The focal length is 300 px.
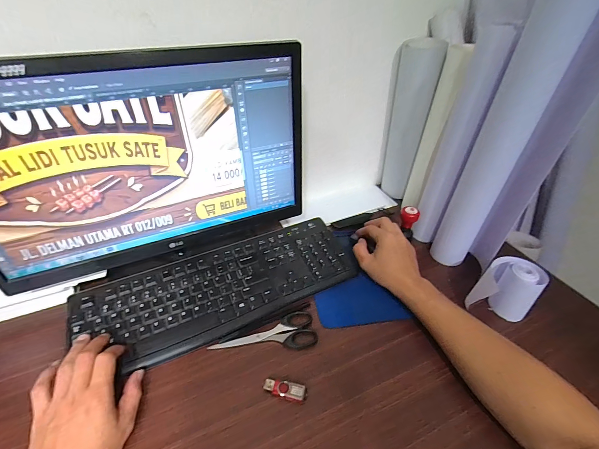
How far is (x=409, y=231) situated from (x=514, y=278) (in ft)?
0.629

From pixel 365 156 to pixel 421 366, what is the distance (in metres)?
0.470

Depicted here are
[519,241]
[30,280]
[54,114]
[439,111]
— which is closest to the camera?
[54,114]

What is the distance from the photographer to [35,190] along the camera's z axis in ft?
1.155

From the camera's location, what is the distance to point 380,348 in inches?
17.00

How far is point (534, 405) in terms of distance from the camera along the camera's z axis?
324 mm

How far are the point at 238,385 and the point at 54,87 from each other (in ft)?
1.309

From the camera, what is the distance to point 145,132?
368 mm

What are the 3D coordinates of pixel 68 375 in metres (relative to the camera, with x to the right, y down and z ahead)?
(-0.259, 0.169, 0.335)

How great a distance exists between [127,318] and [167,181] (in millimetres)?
207

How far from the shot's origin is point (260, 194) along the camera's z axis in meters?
0.487

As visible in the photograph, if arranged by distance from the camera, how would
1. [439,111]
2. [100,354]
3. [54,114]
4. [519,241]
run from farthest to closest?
[519,241], [439,111], [100,354], [54,114]

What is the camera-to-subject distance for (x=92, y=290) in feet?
1.507

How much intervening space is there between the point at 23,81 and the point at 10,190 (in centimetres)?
12.7

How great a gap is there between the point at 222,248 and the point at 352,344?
270mm

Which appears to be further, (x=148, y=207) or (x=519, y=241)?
(x=519, y=241)

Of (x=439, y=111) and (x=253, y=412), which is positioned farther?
(x=439, y=111)

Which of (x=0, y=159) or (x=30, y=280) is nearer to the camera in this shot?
(x=0, y=159)

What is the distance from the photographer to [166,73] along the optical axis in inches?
13.51

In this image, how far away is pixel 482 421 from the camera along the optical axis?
0.365 meters

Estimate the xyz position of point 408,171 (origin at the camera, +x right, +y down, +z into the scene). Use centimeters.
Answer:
(23.7, -11.6, 65.2)

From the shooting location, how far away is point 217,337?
0.433m

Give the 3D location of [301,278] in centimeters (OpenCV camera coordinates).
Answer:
(0.4, 9.0, 50.2)
